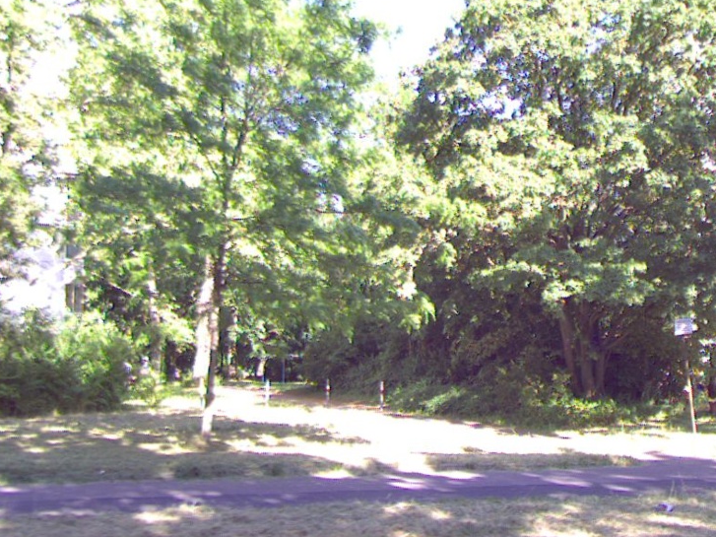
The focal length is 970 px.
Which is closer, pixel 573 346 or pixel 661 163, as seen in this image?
pixel 661 163

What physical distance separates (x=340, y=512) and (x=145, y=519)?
5.72 feet

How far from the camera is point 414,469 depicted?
526 inches

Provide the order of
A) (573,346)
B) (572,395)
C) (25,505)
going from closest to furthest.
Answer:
(25,505)
(572,395)
(573,346)

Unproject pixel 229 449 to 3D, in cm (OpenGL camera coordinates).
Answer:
(-184, -255, -1419)

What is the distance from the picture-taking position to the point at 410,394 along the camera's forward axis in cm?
3061

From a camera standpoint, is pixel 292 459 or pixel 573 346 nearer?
pixel 292 459

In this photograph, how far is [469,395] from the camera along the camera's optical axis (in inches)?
1081

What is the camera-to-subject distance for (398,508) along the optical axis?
9.24 m

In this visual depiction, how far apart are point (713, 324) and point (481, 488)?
44.9 feet

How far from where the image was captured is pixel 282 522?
8.29m

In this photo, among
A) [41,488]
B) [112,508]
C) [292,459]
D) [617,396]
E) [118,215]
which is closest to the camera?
[112,508]

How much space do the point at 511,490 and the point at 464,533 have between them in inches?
145

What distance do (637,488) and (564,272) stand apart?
35.0 ft

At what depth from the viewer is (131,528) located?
26.4ft

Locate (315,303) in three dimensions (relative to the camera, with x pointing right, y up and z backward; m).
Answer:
(-0.63, -0.55, -15.29)

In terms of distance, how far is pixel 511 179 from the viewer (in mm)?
21666

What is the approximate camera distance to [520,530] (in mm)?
8227

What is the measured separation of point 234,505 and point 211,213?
17.9 ft

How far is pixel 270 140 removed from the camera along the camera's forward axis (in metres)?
13.5

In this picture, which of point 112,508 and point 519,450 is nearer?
point 112,508

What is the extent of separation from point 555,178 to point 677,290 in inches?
168

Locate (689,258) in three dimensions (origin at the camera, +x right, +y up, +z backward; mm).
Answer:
(7318, 221, -20900)
